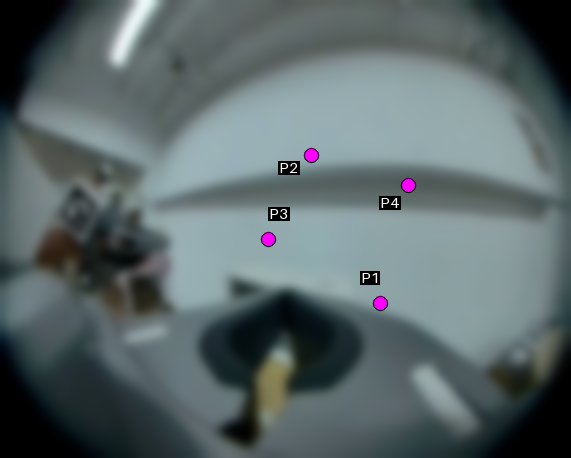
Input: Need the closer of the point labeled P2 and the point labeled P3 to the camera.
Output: the point labeled P2
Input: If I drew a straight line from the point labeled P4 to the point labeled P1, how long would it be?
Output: 61.0 centimeters
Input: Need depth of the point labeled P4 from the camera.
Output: 54.5 centimeters
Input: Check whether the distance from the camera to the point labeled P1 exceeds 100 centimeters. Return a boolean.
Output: false
